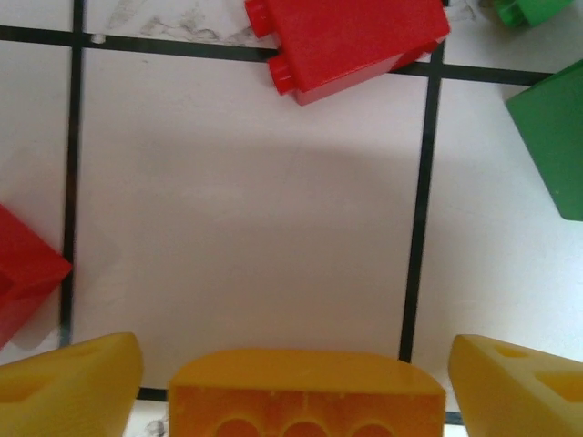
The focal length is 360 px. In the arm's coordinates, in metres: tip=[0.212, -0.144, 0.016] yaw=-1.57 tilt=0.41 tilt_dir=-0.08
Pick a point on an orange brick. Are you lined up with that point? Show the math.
Orange brick: pixel (305, 401)
Spot straight below the gripper: (295, 351)
Error right in the image ≈ 0.002 m
Error up in the image ≈ -0.006 m
Image right, in the arm's axes = (cos(yaw), sin(yaw)) = (cos(-1.57), sin(-1.57)) = (0.001, -1.000)
Image up, in the arm's axes = (-sin(yaw), cos(yaw)) = (1.000, 0.001)
Move = error right * image right + error up * image up = 0.002 * (0.001, -1.000) + (-0.006) * (1.000, 0.001) = (-0.006, -0.002) m
Target = tip + move = (0.212, -0.144) + (-0.006, -0.002) = (0.206, -0.146) m
Length of the move = sqrt((-0.006)^2 + (-0.002)^2) = 0.006 m
Lined up (within 0.02 m)? 0.006 < 0.02, so yes
